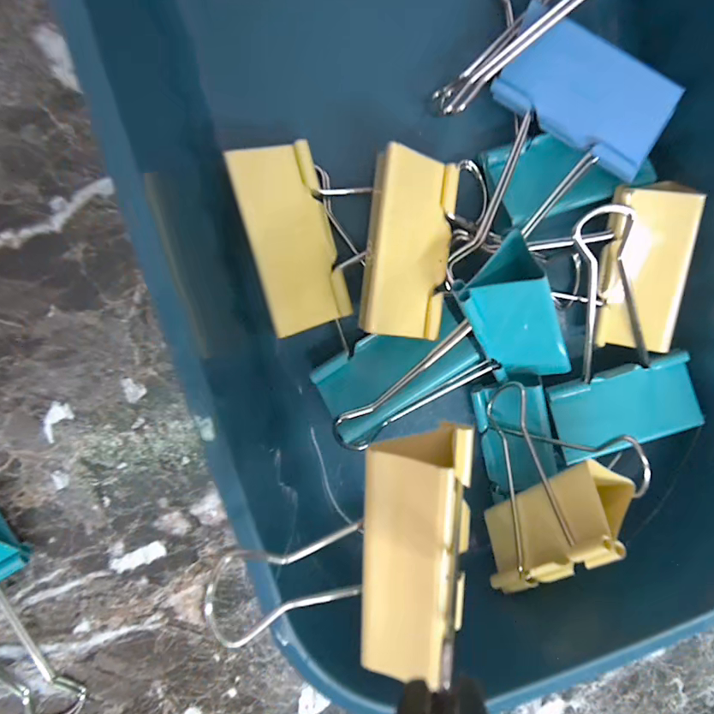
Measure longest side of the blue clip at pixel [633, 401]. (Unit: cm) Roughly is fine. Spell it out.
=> five centimetres
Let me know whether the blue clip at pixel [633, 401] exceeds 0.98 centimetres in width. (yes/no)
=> yes
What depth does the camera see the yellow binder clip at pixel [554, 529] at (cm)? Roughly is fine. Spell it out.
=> eighteen centimetres
